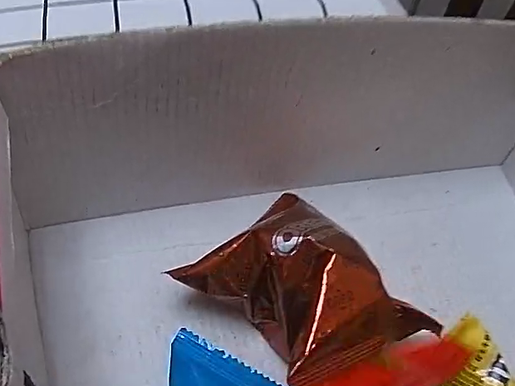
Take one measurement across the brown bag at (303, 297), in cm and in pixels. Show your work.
True size ~ 5.8 cm
Endpoints: (265, 341), (356, 240)
Size in pixels = sqrt((356 - 265)**2 + (341 - 240)**2) = 136 px
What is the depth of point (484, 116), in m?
0.315
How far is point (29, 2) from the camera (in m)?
0.374
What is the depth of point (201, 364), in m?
0.236
